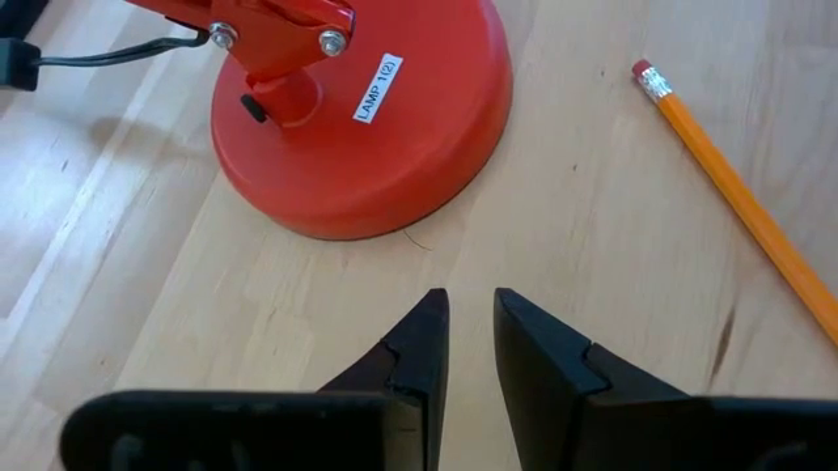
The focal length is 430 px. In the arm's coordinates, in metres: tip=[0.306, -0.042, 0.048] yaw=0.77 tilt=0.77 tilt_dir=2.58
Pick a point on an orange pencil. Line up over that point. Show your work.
Orange pencil: at (801, 276)
Going straight down, the gripper lands at: (483, 345)
Error right in the picture ≈ 0.105 m
Error up in the picture ≈ 0.016 m
Picture right, in the arm's axes = (cos(yaw), sin(yaw)) = (cos(0.77), sin(0.77)) = (0.718, 0.696)
Picture up, in the arm's axes = (-sin(yaw), cos(yaw)) = (-0.696, 0.718)
Move = error right × picture right + error up × picture up = 0.105 × (0.718, 0.696) + 0.016 × (-0.696, 0.718) = (0.064, 0.085) m
Target = tip + move = (0.306, -0.042) + (0.064, 0.085) = (0.370, 0.043) m
Distance to move = √(0.064² + 0.085²) = 0.106 m
Lined up already (within 0.02 m)? 0.106 ≥ 0.02, so no
